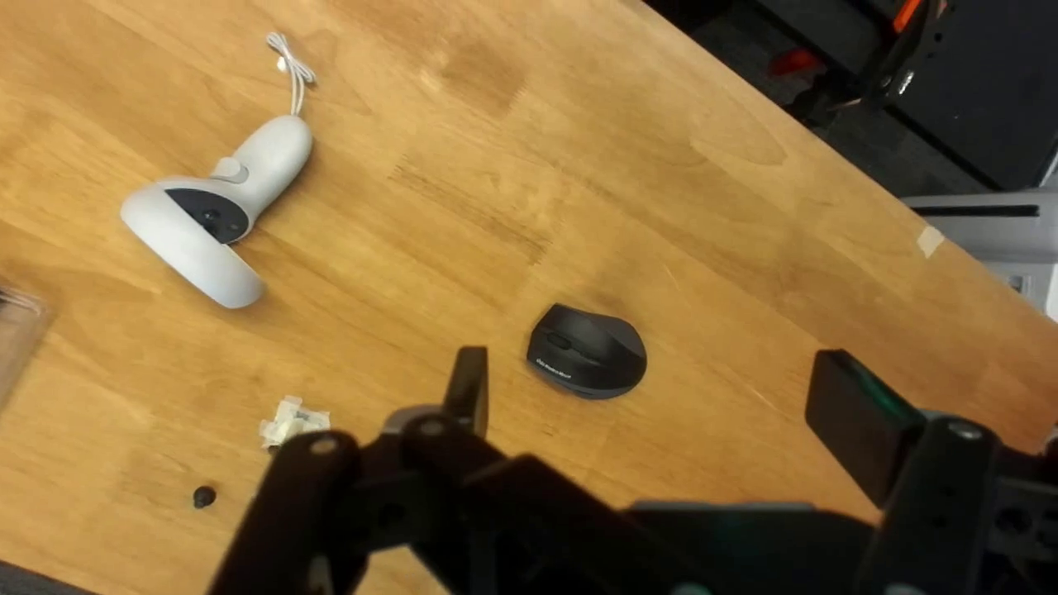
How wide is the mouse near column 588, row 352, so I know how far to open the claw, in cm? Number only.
6.7
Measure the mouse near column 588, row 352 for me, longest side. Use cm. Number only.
10.0
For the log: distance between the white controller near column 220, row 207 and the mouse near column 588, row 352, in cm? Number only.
28.1
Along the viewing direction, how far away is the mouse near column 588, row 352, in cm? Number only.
47.9
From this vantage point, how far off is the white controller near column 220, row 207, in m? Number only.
0.401
